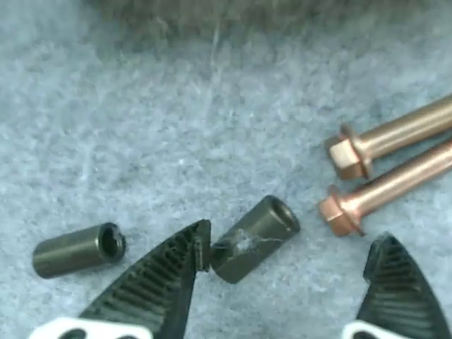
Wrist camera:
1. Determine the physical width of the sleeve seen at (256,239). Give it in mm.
I'd say 17mm.
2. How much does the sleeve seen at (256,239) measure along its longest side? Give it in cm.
It measures roughly 3.7cm.
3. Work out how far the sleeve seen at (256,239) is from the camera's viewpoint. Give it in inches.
Estimated at 4.6in.
